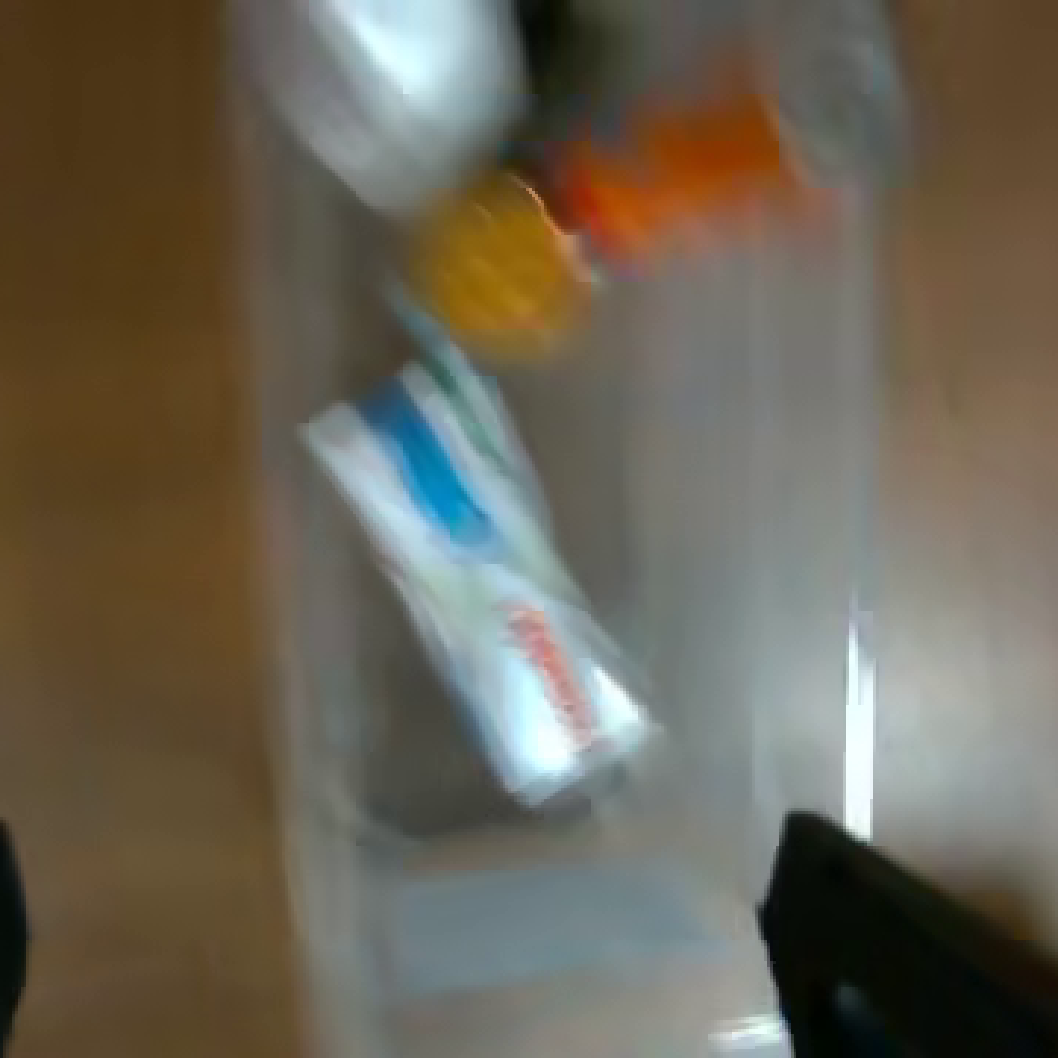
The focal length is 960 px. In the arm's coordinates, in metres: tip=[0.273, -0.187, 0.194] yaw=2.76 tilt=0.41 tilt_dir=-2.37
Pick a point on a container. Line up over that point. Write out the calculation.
Container: pixel (844, 706)
Going straight down, the gripper lands at: (283, 583)
Gap right in the picture ~ 0.201 m
Gap up in the picture ~ -0.048 m
Picture right, in the arm's axes = (cos(yaw), sin(yaw)) = (cos(2.76), sin(2.76)) = (-0.928, 0.372)
Picture up, in the arm's axes = (-sin(yaw), cos(yaw)) = (-0.372, -0.928)
Move = gap right * picture right + gap up * picture up = 0.201 * (-0.928, 0.372) + (-0.048) * (-0.372, -0.928) = (-0.169, 0.119) m
Goal = tip + move = (0.273, -0.187) + (-0.169, 0.119) = (0.104, -0.068) m
Length of the move = sqrt((-0.169)**2 + 0.119**2) = 0.207 m
Already lined up (within 0.02 m)? 0.207 >= 0.02, so no
